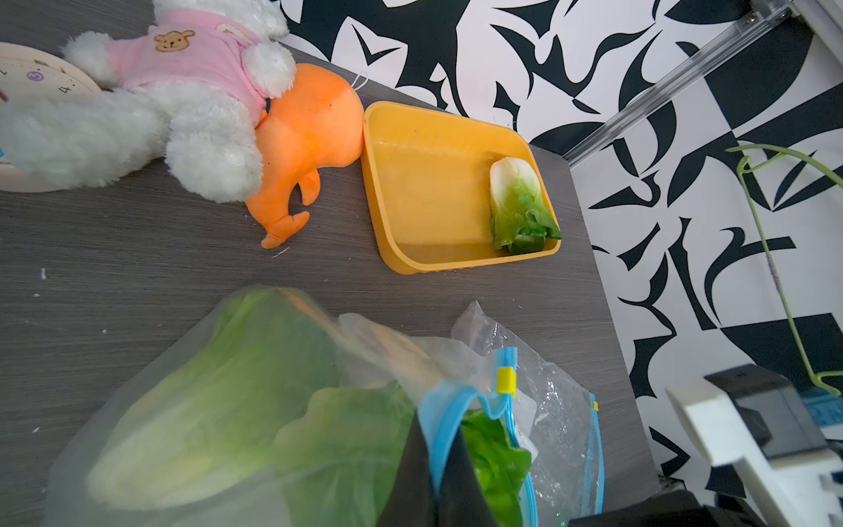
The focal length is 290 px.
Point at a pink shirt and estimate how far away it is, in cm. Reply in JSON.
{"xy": [194, 46], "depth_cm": 28.7}
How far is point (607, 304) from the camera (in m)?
0.666
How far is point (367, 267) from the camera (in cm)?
41.0
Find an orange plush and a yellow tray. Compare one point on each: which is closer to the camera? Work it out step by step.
Orange plush: pixel (308, 132), depth ≈ 34.1 cm
Yellow tray: pixel (431, 152), depth ≈ 53.2 cm
Compare the depths: 34.1 < 53.2
Answer: orange plush
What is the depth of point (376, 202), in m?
0.371
